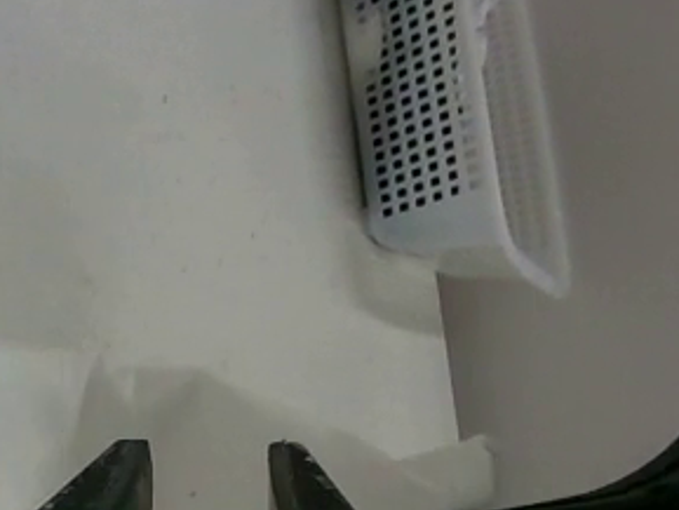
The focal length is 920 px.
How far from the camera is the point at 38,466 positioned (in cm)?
32.0

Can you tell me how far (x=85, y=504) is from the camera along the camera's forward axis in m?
0.11

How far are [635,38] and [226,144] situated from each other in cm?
48.2

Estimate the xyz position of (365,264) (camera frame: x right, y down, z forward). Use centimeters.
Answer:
(1.7, 0.8, 66.7)

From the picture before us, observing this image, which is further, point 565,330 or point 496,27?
point 496,27

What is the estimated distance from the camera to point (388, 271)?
2.320ft

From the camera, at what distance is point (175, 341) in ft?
1.38

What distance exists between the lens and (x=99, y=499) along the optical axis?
0.357ft

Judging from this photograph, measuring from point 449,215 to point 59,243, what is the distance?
1.078 ft

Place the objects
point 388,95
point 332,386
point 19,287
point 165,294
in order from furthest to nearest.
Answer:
point 388,95 → point 332,386 → point 165,294 → point 19,287

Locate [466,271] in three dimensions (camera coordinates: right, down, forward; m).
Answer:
(0.102, 0.015, 0.770)

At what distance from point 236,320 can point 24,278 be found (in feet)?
0.52

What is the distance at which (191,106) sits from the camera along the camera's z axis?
18.99 inches

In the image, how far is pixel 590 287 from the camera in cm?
83.2

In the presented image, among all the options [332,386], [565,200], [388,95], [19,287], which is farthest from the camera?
[565,200]

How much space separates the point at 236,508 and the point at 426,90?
33.9 cm

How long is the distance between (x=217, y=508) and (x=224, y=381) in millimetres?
65

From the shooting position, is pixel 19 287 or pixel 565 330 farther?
pixel 565 330

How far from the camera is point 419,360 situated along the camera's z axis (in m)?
0.73

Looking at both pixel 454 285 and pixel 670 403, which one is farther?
pixel 454 285

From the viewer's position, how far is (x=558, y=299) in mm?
842

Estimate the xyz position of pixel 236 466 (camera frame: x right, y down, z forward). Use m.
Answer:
(-0.051, 0.104, 0.442)

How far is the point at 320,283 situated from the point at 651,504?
34.2 cm
